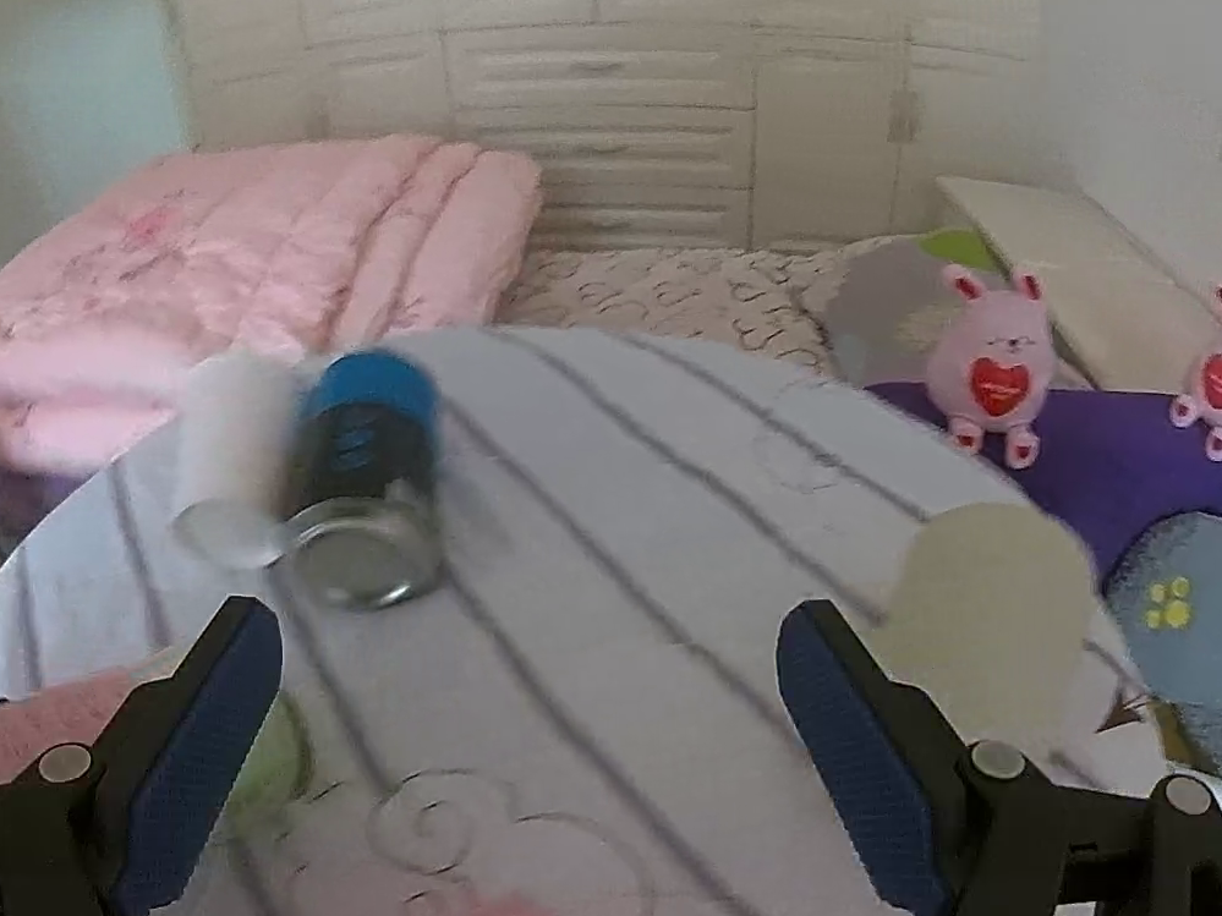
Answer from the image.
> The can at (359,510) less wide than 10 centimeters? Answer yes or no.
yes
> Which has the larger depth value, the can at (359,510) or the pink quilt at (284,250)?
the pink quilt
